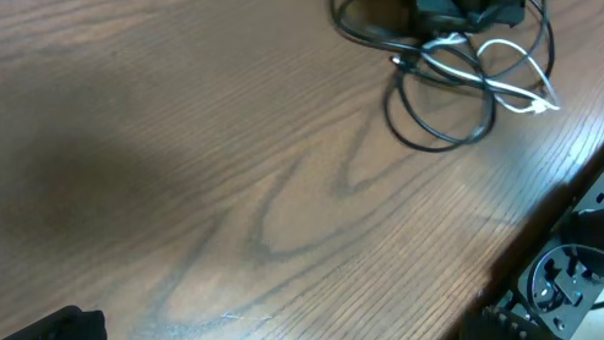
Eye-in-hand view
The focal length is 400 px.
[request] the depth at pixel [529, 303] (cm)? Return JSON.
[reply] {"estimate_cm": 34.7}
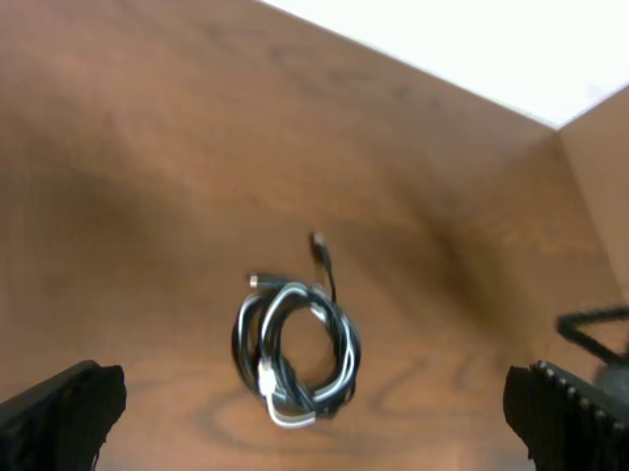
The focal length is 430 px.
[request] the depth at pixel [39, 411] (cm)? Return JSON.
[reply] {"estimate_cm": 7.0}
